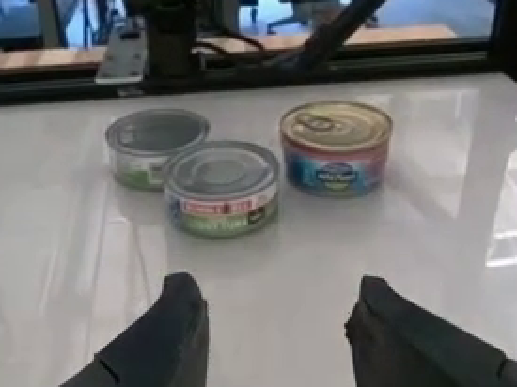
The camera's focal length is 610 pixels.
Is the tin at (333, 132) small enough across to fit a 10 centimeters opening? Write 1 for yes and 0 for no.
1
